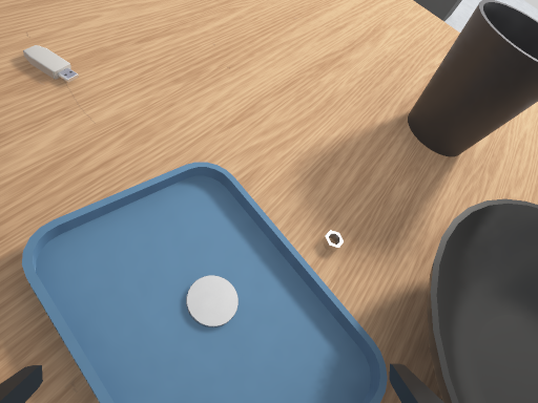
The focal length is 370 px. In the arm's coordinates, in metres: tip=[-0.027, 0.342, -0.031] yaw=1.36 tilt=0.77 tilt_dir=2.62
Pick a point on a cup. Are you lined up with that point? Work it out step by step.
Cup: pixel (479, 81)
Spot straight below the gripper: (191, 395)
Gap right in the image ~ 0.154 m
Gap up in the image ~ 0.175 m
Image right, in the arm's axes = (cos(yaw), sin(yaw)) = (cos(1.36), sin(1.36)) = (0.209, 0.978)
Image up, in the arm's axes = (-sin(yaw), cos(yaw)) = (-0.978, 0.209)
Move = gap right * image right + gap up * image up = 0.154 * (0.209, 0.978) + 0.175 * (-0.978, 0.209) = (-0.139, 0.187) m
Goal = tip + move = (-0.027, 0.342) + (-0.139, 0.187) = (-0.166, 0.529) m
Length of the move = sqrt((-0.139)**2 + 0.187**2) = 0.233 m
Lined up (within 0.02 m)? 0.233 >= 0.02, so no
